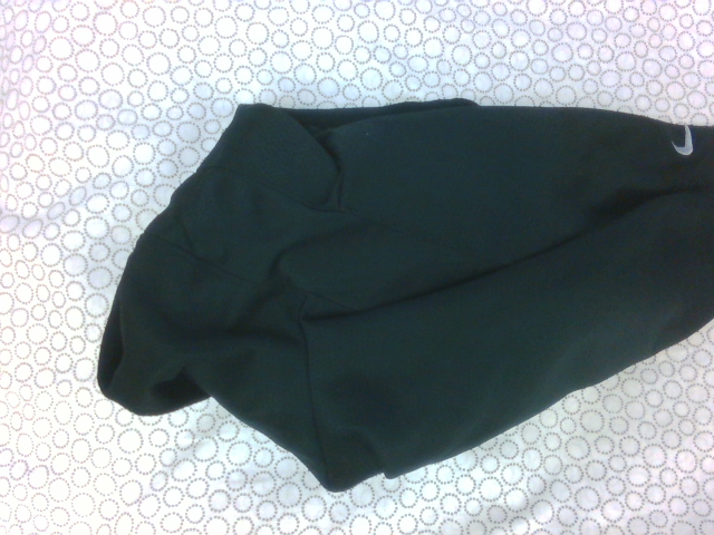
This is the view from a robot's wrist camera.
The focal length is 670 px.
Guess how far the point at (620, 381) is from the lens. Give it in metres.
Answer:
Around 0.362 metres
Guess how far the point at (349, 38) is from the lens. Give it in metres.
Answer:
Around 0.368 metres
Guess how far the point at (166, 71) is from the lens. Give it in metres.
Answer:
Around 0.366 metres
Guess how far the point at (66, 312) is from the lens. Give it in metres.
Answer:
Around 0.354 metres
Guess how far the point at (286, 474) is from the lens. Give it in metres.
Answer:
Around 0.350 metres
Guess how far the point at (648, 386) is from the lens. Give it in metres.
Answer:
Around 0.362 metres
